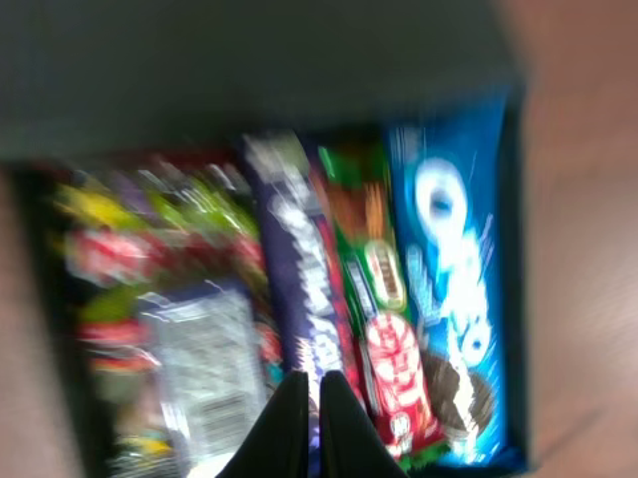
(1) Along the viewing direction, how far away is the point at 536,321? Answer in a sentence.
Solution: It's about 29.8 cm away.
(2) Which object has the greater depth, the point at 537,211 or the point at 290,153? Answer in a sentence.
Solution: It would be the point at 537,211.
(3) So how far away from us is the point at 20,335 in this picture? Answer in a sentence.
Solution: It's about 21.2 cm away.
